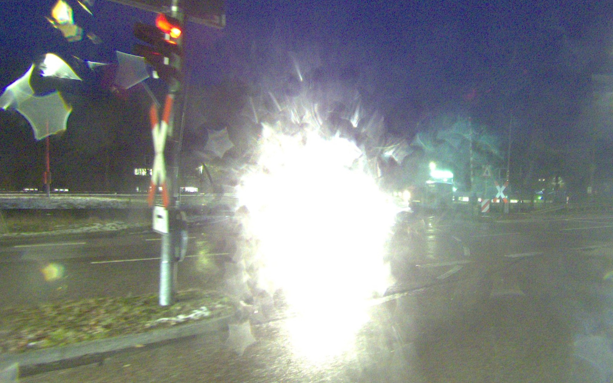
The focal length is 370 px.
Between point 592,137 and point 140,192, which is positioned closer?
point 140,192

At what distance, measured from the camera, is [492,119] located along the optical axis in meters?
21.4

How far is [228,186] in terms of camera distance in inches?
2102

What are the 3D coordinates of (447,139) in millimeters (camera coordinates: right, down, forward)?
(8632, -3050, 22748)

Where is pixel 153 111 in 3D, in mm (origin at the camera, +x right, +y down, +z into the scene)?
(-1853, -926, 4511)

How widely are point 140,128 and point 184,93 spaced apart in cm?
64

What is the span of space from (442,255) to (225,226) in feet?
27.7

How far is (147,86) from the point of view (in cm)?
427

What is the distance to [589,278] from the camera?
22.0 feet

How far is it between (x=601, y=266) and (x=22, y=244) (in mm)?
13724

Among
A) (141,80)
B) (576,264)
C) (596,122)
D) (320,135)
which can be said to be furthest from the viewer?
(320,135)

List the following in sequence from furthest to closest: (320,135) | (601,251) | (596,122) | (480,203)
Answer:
(320,135) → (596,122) → (480,203) → (601,251)

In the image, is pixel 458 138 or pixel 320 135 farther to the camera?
pixel 320 135

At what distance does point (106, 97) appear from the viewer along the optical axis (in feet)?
145

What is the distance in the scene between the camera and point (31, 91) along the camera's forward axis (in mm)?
47391

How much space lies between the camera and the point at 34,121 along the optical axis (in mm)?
51784

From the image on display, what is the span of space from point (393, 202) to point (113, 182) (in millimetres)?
34279

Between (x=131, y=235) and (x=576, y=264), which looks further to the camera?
(x=576, y=264)

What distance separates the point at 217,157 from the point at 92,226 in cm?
3820

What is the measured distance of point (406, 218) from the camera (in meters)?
19.5

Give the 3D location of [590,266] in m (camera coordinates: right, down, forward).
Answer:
(5.84, 1.47, 7.64)

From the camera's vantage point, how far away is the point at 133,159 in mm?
4286

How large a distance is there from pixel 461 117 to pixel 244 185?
131 ft
